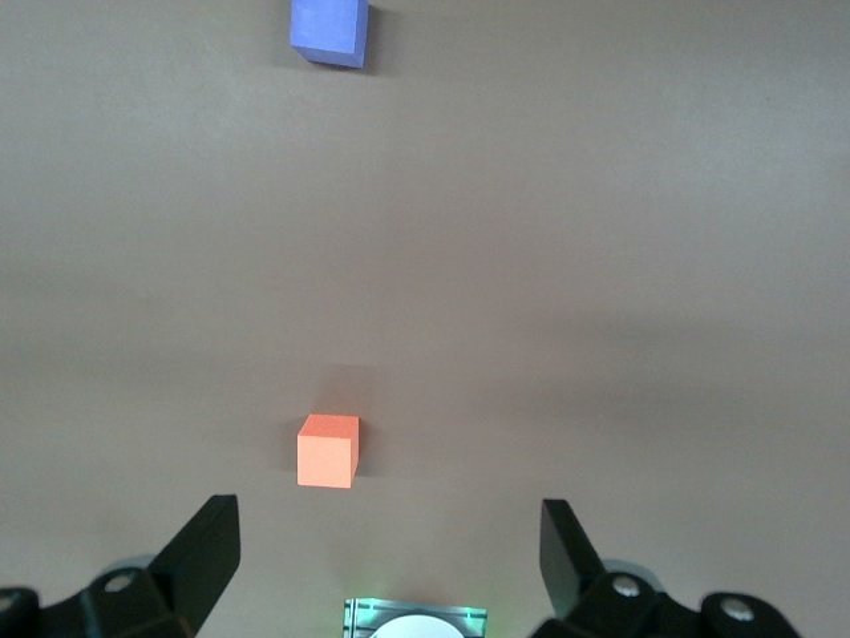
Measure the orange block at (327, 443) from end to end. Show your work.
Real span ≈ 8.1 cm
Edge pixels: (326, 485), (329, 415)
Span in pixels = √((329 − 326)² + (485 − 415)²) = 70 px
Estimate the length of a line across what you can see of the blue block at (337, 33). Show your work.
Real span ≈ 7.0 cm
Edge pixels: (290, 33), (365, 33)
Span in pixels = 365 − 290 = 75 px
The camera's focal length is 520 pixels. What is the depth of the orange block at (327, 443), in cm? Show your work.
Depth = focal length × real span ÷ span in pixels = 520 × 8.1 ÷ 70 = 60.2 cm
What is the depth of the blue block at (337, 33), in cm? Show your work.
Depth = focal length × real span ÷ span in pixels = 520 × 7.0 ÷ 75 = 48.5 cm
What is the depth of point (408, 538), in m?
0.675
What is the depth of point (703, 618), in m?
0.098
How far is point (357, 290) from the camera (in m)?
0.589
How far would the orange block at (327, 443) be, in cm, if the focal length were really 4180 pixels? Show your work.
Depth = focal length × real span ÷ span in pixels = 4180 × 8.1 ÷ 70 = 483.7 cm
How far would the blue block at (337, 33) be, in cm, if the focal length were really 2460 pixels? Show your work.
Depth = focal length × real span ÷ span in pixels = 2460 × 7.0 ÷ 75 = 229.6 cm
